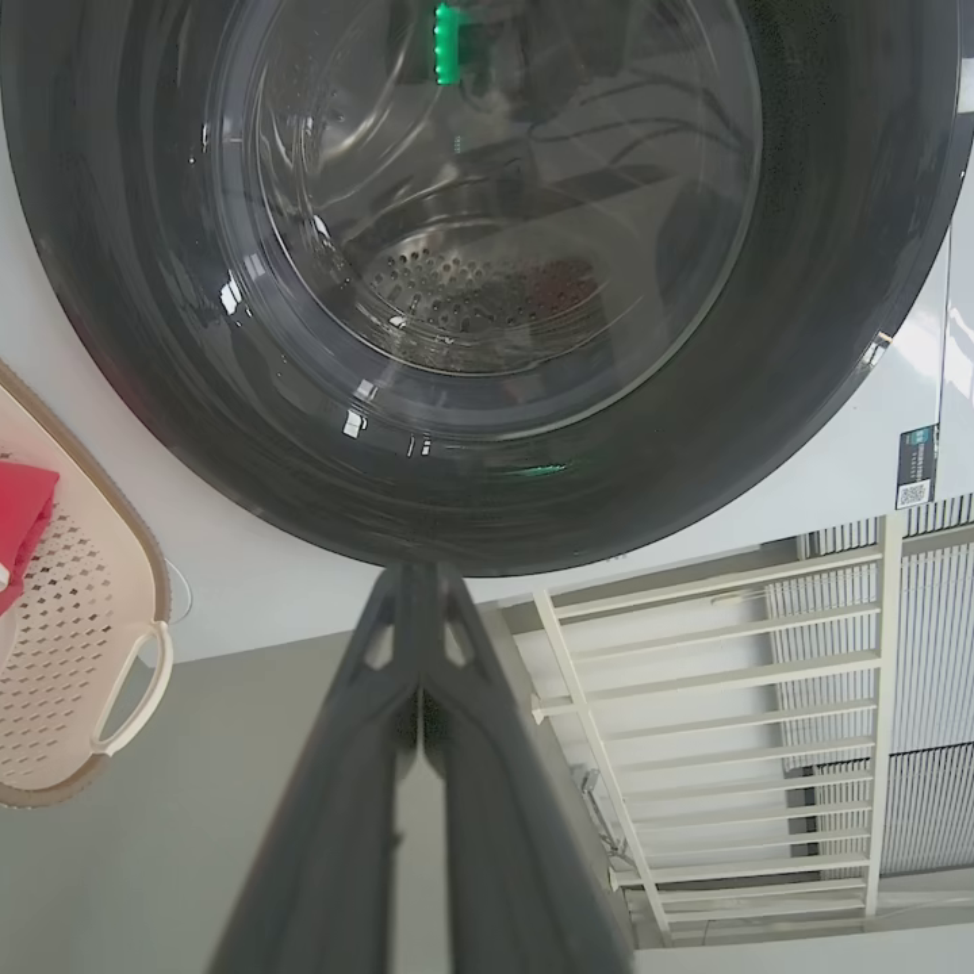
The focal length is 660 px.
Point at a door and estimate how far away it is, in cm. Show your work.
Location: (119, 337)
Opposite edges: (53, 288), (920, 288)
Size in the image = 920 - 53 = 867 px
Real size ≈ 48.4 cm
Depth = focal length * real size / size in the image = 660 * 48.4 / 867 = 36.8 cm
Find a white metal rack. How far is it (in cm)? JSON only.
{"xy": [716, 702], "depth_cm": 191.4}
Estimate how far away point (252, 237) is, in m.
0.42
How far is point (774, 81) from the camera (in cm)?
31.5
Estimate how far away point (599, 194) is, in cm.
39.4
